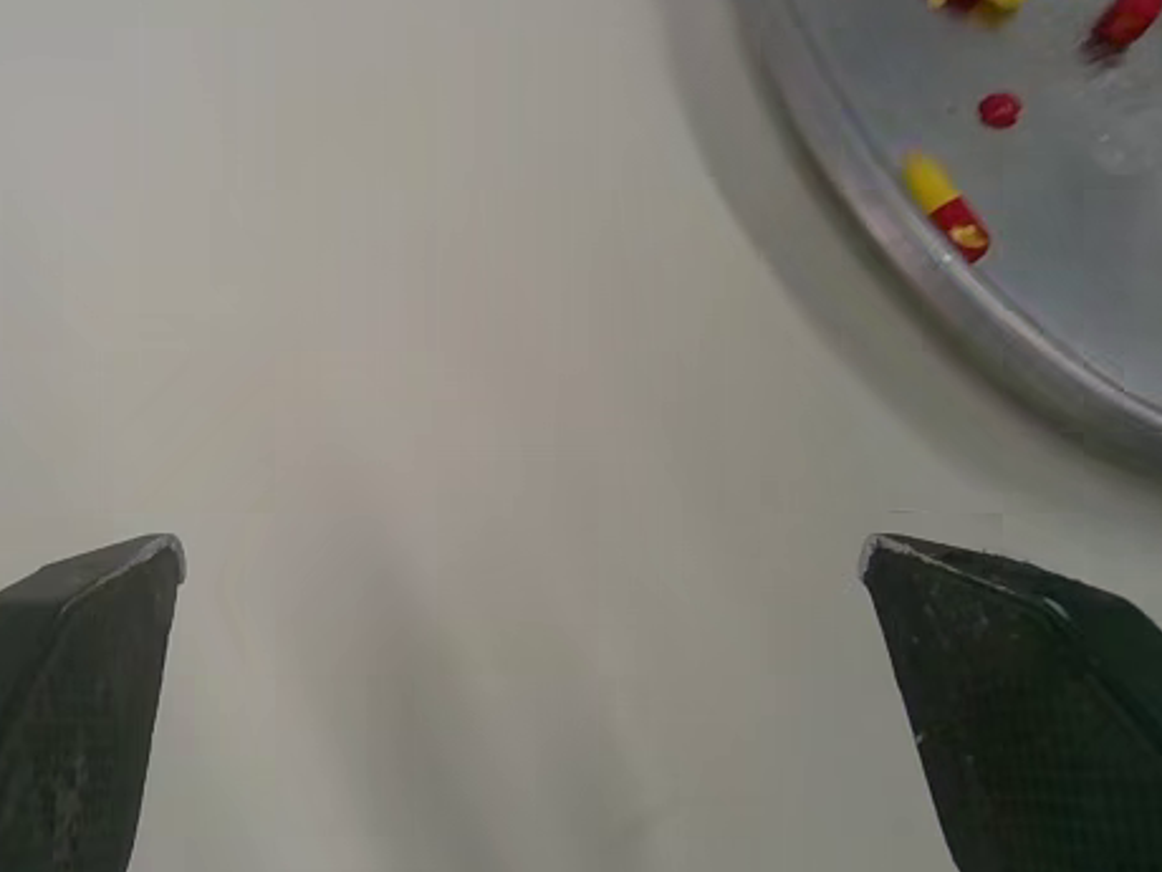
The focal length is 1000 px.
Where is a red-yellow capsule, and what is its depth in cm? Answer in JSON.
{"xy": [928, 183], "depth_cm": 16.9}
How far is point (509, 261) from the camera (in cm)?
17.4
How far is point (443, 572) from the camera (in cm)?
15.8
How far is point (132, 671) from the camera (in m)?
0.087
